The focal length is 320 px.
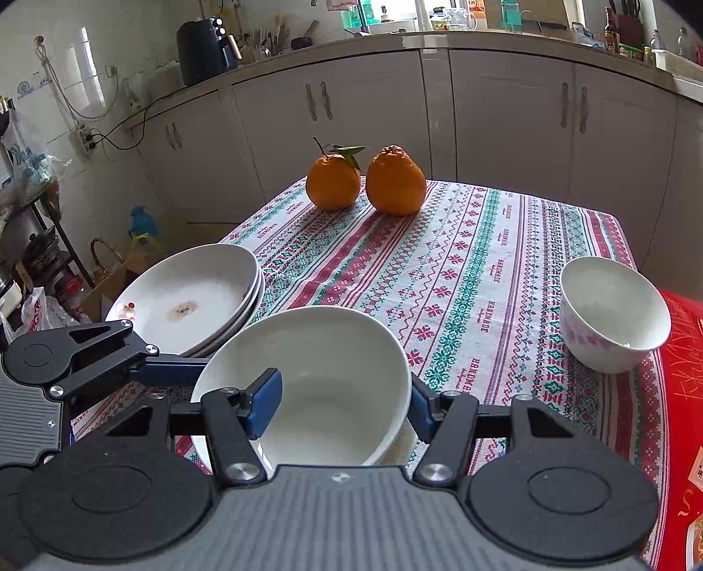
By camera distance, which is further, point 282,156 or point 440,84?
point 282,156

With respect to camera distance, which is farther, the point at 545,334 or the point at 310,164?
the point at 310,164

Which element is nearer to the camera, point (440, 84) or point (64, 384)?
point (64, 384)

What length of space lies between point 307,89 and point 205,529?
1.20m

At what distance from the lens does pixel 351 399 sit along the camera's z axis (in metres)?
0.16

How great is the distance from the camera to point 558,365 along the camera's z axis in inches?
8.53

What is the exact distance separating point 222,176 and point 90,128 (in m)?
0.85

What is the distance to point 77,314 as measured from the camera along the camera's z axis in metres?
1.05

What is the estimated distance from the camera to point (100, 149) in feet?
4.09

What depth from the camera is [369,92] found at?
89.1cm

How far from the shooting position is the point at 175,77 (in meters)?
1.16

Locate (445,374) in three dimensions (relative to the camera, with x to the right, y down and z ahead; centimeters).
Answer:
(7.9, 5.5, 23.5)

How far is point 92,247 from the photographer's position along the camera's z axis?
130.5cm

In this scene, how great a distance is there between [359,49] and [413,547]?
1.09 m

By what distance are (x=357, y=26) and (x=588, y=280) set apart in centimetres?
145.9

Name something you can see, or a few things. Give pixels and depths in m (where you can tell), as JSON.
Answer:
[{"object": "small flowered bowl", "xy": [613, 314], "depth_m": 0.217}, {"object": "plain white bowl", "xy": [308, 374], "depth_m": 0.172}, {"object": "red box", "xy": [686, 374]}]

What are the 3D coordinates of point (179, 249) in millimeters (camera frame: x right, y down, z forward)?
(-922, -297, 1700)

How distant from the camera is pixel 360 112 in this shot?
953mm
